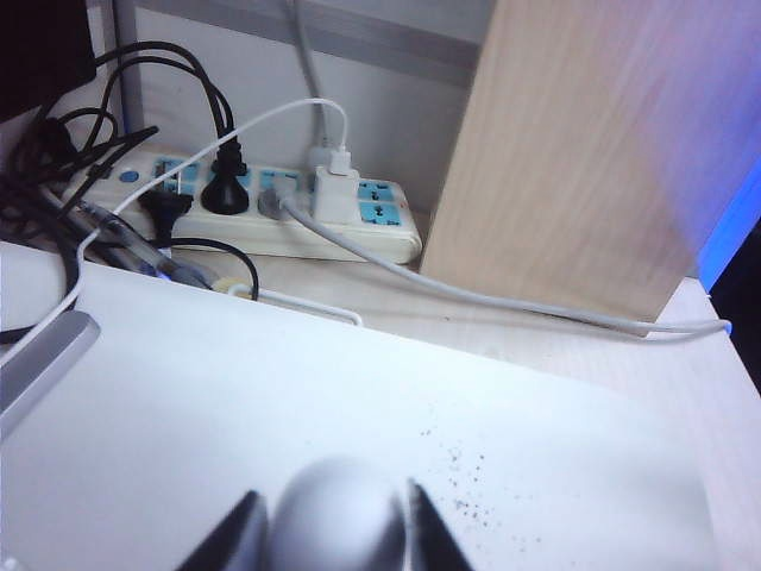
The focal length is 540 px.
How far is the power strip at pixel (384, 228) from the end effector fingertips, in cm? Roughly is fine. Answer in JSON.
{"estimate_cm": 36}

